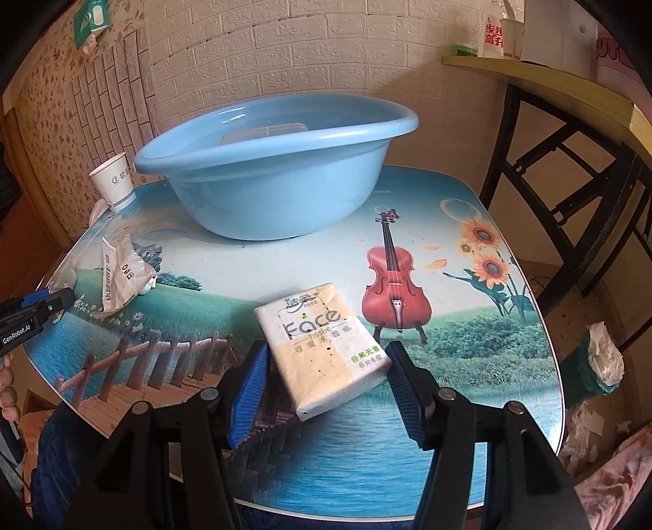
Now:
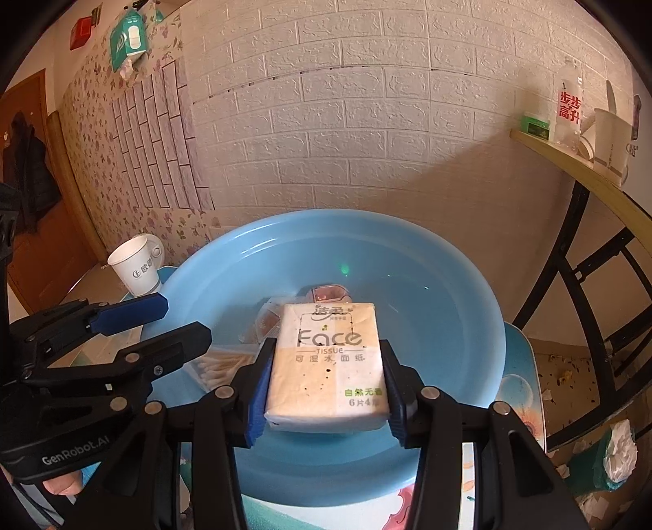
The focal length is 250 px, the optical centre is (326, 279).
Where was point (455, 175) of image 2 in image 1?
[393, 97]
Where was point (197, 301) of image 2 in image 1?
[177, 153]
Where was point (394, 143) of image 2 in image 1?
[336, 75]
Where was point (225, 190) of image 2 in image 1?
hidden
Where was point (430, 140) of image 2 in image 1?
[369, 70]
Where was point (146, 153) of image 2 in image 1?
[107, 121]
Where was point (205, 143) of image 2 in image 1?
[164, 98]
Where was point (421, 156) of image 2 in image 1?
[361, 83]
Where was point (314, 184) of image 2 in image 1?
hidden
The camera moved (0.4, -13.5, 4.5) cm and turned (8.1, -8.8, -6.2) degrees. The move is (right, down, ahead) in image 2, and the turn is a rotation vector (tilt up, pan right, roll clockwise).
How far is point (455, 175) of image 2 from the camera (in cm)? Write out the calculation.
In image 1: (393, 97)
Lens distortion: too large to triangulate
Depth by eye: about 48.5 cm
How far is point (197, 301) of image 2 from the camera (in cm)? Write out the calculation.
In image 1: (177, 153)
Lens distortion: too large to triangulate
Depth by eye: about 19.6 cm
